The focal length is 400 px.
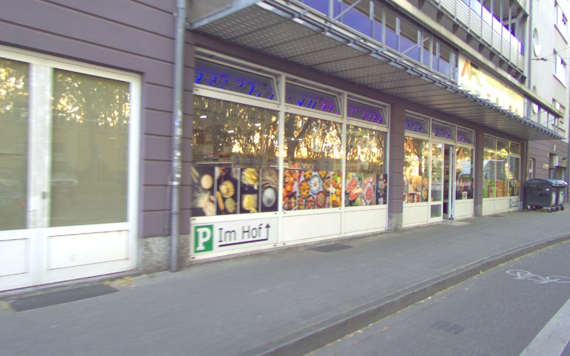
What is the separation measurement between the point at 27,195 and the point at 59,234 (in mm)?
531

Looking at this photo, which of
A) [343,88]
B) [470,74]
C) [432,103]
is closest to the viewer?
[343,88]

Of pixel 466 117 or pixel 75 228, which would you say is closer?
pixel 75 228

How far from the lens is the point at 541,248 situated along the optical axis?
31.3 feet

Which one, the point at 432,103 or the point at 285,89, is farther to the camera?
the point at 432,103

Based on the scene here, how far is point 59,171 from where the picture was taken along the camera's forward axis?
4202mm

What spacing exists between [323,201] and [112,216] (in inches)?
169

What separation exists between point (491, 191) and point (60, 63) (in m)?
15.8

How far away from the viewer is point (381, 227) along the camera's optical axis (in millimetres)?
9713

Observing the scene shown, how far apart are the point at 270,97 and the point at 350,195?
2.96 m

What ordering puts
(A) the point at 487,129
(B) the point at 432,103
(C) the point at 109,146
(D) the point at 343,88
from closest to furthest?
(C) the point at 109,146 < (D) the point at 343,88 < (B) the point at 432,103 < (A) the point at 487,129

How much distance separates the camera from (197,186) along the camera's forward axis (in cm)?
562

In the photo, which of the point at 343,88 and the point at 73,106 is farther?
the point at 343,88

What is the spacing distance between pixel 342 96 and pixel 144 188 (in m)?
5.08

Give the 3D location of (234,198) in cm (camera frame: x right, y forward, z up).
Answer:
(-79, 619, -31)

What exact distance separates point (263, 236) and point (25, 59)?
4201 millimetres

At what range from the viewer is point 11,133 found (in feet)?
12.6

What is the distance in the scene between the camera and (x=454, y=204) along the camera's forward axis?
1354 cm

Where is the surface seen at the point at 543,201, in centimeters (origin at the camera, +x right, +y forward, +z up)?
(1131, 1900, -98)

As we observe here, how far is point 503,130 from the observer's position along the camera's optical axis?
16717 mm

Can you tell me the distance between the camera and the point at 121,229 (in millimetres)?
4743

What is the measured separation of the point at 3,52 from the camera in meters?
3.73

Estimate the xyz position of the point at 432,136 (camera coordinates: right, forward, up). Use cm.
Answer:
(411, 1174, 112)
